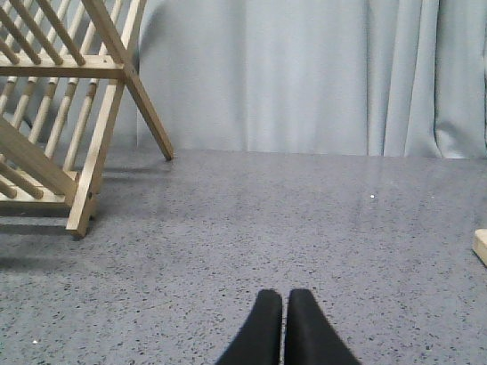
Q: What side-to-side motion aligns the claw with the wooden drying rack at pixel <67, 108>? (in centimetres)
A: left by 22.3 cm
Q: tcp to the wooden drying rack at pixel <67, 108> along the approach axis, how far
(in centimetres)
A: 37.2 cm
